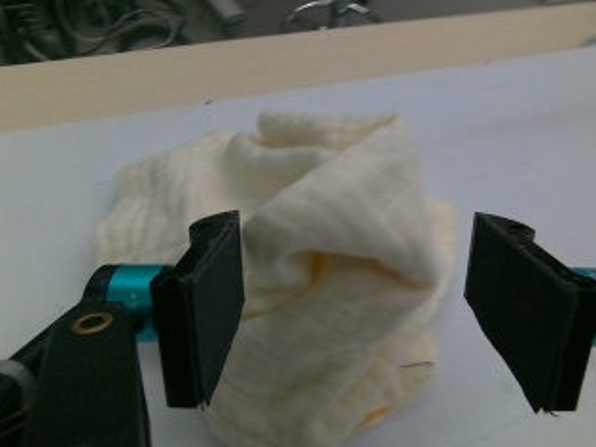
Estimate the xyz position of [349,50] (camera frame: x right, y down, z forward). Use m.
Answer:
(0.040, -0.133, 0.314)

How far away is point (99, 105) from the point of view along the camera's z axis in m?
0.262

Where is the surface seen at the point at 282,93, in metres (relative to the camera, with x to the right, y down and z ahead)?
(-0.009, -0.081, 0.259)

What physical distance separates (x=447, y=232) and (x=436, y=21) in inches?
9.48

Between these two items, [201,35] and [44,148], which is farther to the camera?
[201,35]

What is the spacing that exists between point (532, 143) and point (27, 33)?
5.090 ft

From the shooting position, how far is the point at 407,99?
26.3cm

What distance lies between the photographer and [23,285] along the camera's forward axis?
0.177 m

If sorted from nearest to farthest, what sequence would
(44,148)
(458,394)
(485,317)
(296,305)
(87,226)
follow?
(485,317), (296,305), (458,394), (87,226), (44,148)

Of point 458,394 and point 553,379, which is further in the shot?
point 458,394

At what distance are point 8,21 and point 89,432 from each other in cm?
166.1

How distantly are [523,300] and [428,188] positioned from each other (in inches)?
5.84

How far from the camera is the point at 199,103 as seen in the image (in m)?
0.248

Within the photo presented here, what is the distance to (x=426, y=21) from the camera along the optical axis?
35.4 centimetres

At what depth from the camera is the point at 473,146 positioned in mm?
241

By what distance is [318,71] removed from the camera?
0.292m

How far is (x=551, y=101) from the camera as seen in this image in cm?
27.3

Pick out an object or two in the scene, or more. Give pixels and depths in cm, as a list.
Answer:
- crumpled cloth (313, 281): 12.0 cm
